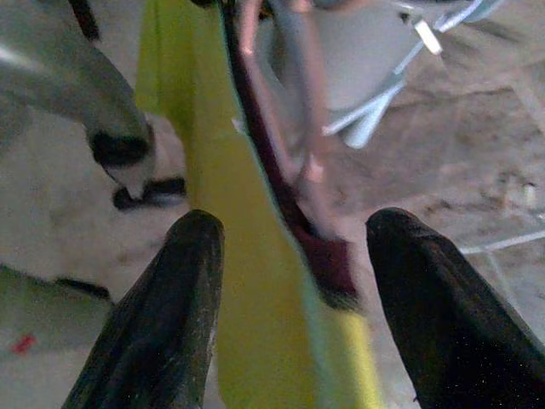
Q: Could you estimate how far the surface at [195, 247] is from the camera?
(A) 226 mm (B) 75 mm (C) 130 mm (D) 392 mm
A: (B) 75 mm
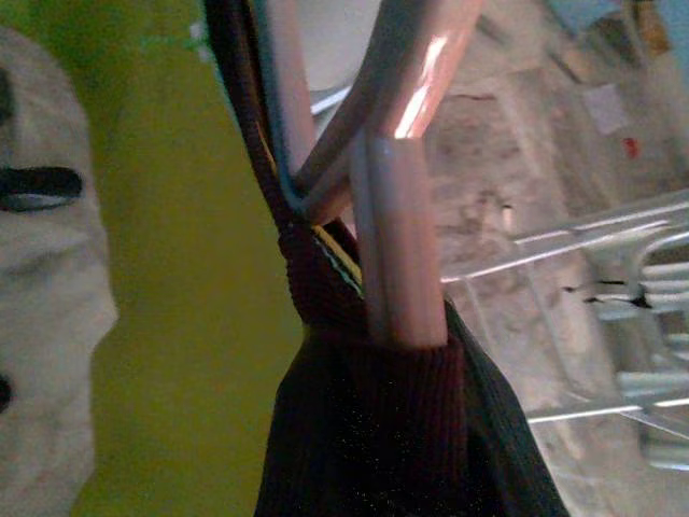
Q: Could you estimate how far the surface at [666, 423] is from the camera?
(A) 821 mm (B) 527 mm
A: (A) 821 mm
